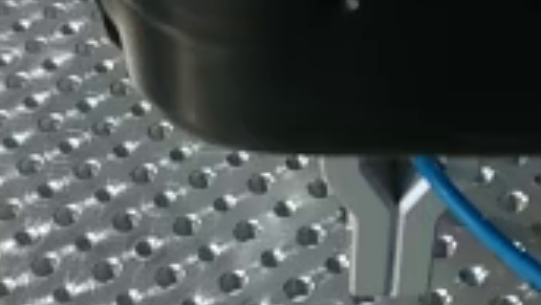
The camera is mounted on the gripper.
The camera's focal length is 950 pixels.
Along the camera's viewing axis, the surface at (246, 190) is 0.31 metres out.
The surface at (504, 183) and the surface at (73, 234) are 0.14 metres apart.
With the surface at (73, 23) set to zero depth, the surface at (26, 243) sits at -0.07 metres.
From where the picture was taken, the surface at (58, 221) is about 0.31 metres away.
